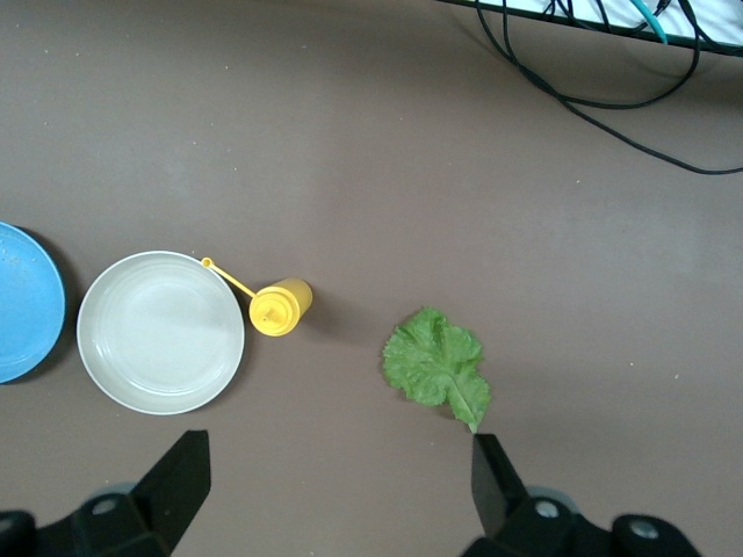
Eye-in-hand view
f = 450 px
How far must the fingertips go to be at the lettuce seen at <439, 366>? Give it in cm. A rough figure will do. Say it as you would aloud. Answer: forty-two centimetres
